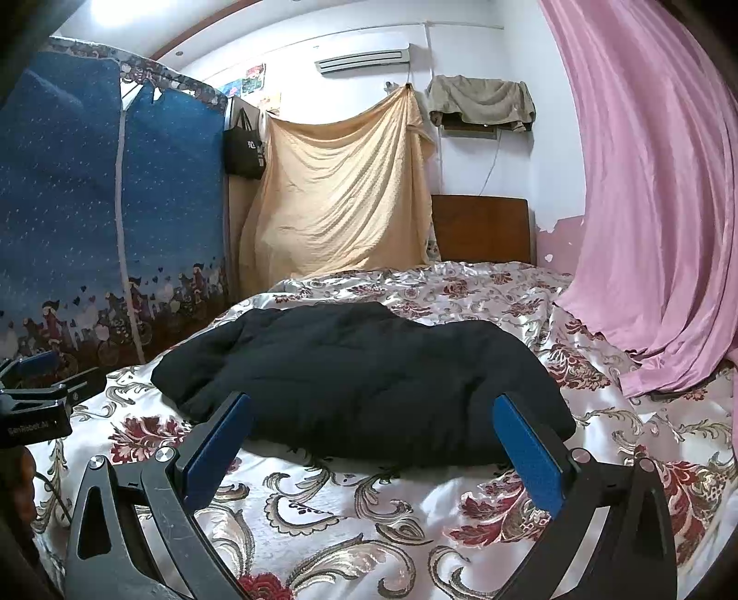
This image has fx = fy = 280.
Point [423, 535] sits 172 millimetres from the camera.
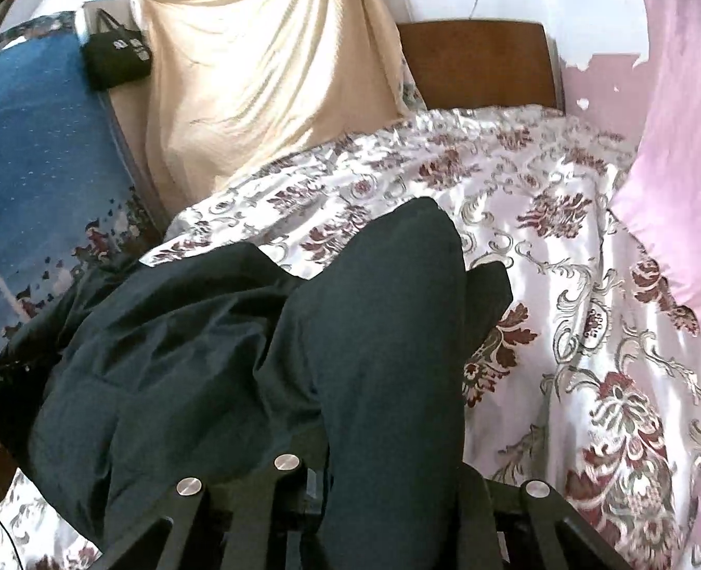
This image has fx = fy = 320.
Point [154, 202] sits 1265 millimetres from the camera.
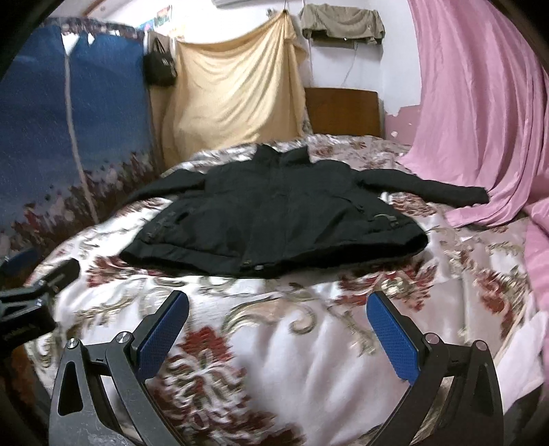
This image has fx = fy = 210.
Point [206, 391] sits 115 millimetres from the camera.
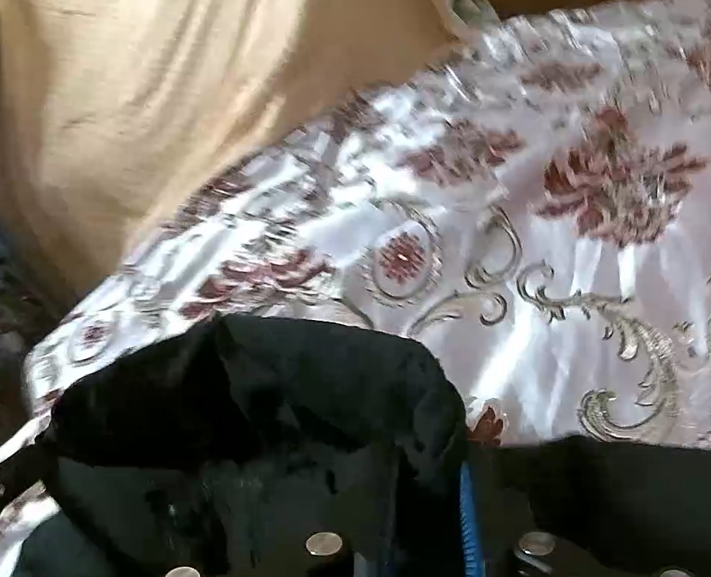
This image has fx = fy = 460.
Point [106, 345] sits 445 millimetres from the camera.
